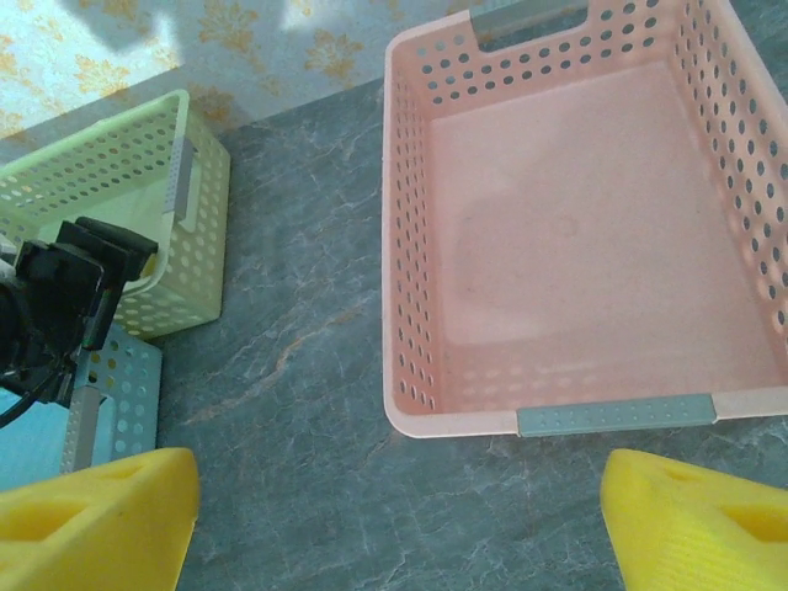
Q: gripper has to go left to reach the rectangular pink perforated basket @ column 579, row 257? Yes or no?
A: No
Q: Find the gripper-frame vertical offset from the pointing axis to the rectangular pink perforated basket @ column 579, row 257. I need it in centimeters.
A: down 4.9
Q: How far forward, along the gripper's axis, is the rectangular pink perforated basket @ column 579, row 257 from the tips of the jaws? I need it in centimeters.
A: 23.4
